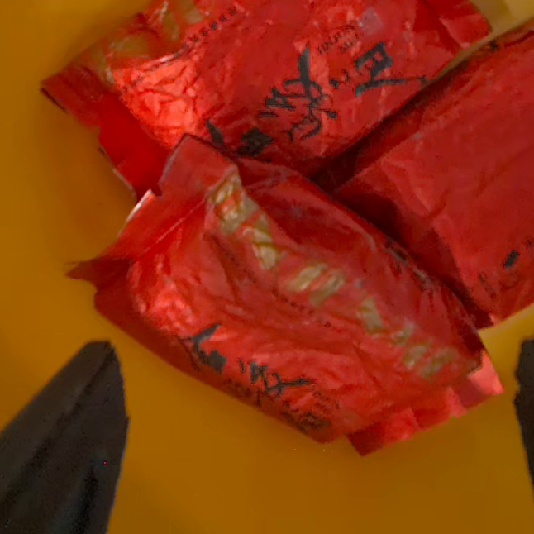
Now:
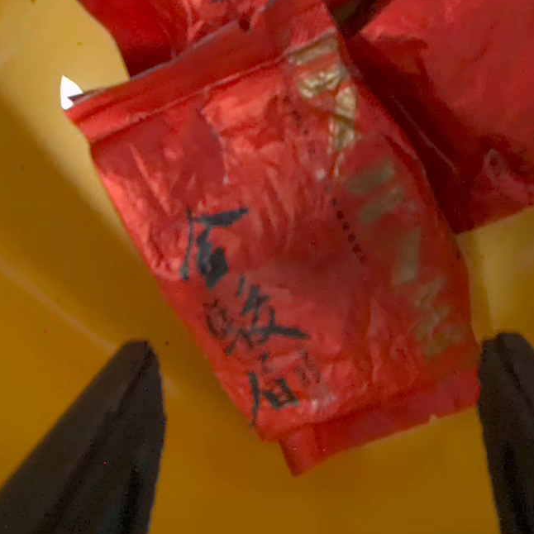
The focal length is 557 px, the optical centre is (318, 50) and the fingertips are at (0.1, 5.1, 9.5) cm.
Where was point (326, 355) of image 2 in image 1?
[333, 389]
